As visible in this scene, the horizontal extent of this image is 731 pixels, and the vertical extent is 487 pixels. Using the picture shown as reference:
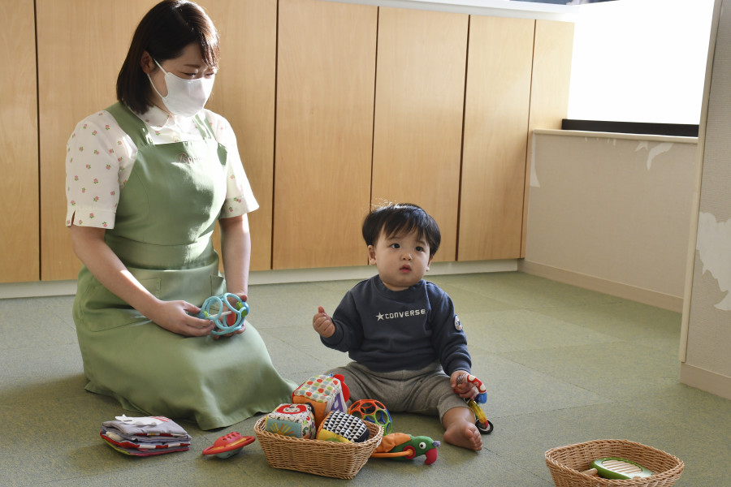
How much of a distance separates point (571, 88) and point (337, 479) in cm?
316

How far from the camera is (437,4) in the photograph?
3.81m

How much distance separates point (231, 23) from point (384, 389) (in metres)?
2.00

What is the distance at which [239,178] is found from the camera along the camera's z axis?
2.17 meters

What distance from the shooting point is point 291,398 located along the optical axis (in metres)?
1.94

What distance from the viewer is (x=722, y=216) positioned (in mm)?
2225

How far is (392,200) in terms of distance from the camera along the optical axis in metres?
3.88

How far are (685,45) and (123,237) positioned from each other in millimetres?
2794

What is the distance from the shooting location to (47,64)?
122 inches

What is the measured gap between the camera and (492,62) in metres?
3.98

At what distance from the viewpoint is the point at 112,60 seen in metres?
3.21

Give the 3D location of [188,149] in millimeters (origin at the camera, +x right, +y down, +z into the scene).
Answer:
(-451, -240, 2006)

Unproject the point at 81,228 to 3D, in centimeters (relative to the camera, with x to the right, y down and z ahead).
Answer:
(-68, -4, 188)

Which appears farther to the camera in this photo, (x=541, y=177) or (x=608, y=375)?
(x=541, y=177)

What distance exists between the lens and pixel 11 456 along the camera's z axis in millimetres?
1674

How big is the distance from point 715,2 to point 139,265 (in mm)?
1745

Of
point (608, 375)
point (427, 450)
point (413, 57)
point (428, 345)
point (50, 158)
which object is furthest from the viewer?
point (413, 57)

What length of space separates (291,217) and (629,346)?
162 cm

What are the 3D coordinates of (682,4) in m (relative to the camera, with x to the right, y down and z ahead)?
(1.47, -1.11, 3.65)

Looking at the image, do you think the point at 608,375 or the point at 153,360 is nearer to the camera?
the point at 153,360

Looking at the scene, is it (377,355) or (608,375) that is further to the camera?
(608,375)

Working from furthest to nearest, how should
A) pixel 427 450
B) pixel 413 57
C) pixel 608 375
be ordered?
pixel 413 57
pixel 608 375
pixel 427 450

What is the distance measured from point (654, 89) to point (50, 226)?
2.85m
